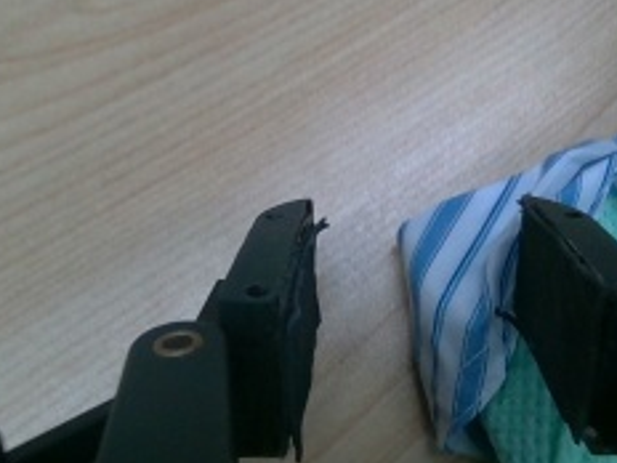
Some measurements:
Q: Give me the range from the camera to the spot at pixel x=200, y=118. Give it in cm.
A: 13.3 cm.
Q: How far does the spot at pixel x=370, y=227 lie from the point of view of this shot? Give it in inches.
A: 5.0 in.
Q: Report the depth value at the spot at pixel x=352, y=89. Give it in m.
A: 0.134 m.
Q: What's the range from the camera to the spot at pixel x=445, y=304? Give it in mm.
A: 98 mm.
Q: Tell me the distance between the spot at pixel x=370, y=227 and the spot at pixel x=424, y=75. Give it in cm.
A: 4.0 cm.
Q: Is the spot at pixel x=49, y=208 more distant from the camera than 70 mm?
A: Yes.
